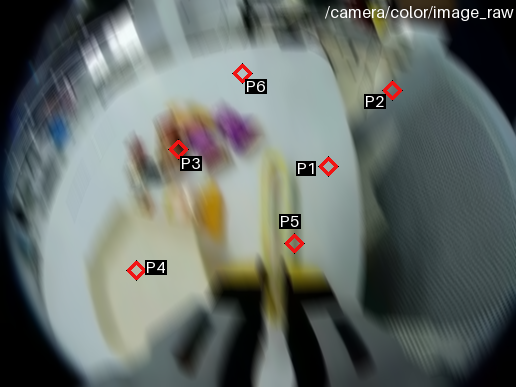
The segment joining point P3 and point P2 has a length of 0.286 m.
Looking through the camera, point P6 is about 0.292 m away.
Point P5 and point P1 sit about 0.090 m from each other.
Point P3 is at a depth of 0.183 m.
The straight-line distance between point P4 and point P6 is 0.385 m.
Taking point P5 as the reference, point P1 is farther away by 0.032 m.
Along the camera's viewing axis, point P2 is 0.150 m out.
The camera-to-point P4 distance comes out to 0.131 m.
